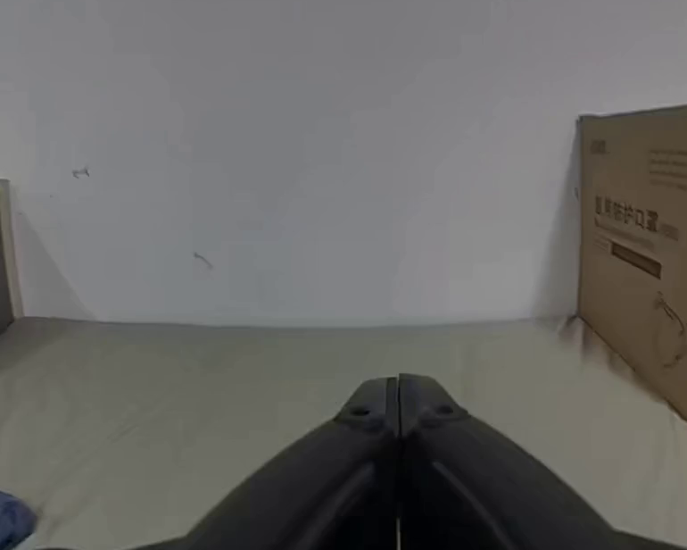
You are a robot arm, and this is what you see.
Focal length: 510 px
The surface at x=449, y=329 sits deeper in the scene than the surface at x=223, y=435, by 41 cm.
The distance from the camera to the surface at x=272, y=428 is 78 cm.
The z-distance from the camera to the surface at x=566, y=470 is 61 cm.
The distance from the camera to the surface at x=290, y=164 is 116 cm.
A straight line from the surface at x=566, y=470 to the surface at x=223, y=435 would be 50 cm long.
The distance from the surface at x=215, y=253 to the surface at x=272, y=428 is 56 cm.
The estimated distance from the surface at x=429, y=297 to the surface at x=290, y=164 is 46 cm.
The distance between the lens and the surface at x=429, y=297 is 122 cm.
